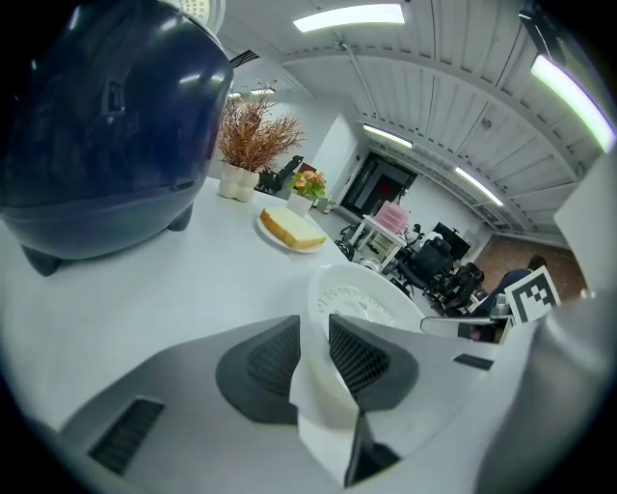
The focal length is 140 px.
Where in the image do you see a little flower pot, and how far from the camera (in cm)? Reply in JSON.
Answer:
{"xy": [308, 187], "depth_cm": 37.4}

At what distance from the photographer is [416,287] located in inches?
67.42

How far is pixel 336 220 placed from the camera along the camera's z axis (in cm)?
422.3

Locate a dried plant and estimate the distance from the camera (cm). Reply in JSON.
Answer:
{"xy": [248, 145], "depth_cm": 25.9}

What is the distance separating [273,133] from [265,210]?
0.583 feet

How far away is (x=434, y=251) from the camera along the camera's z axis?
74.84 inches

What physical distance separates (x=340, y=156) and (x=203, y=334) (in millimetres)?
4264

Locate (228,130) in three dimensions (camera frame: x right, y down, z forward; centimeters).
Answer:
(-16.8, -23.0, 22.2)

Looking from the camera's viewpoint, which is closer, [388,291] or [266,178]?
[388,291]

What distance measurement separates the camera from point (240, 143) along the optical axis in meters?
0.249

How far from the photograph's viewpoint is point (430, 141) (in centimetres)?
218.0

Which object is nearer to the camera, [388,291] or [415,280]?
[388,291]

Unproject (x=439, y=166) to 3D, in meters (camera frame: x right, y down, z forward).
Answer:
(3.176, -1.989, 2.683)

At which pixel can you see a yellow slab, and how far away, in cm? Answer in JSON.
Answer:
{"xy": [290, 227], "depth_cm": 26.6}

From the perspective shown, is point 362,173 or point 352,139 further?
point 362,173

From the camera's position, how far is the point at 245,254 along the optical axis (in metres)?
0.200

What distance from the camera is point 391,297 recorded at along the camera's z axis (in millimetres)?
232

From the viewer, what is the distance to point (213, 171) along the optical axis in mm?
2382

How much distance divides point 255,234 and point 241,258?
7.1cm

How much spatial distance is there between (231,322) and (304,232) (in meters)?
0.198
